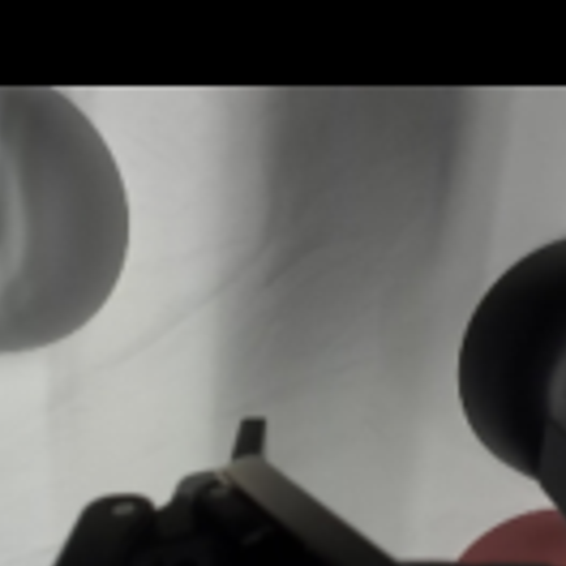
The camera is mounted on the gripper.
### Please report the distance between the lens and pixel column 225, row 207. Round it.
33 cm

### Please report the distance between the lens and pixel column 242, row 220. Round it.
33 cm

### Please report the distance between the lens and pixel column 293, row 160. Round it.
33 cm

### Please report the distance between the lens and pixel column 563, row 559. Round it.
32 cm

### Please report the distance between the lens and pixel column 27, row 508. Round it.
35 cm

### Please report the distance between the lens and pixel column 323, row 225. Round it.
34 cm

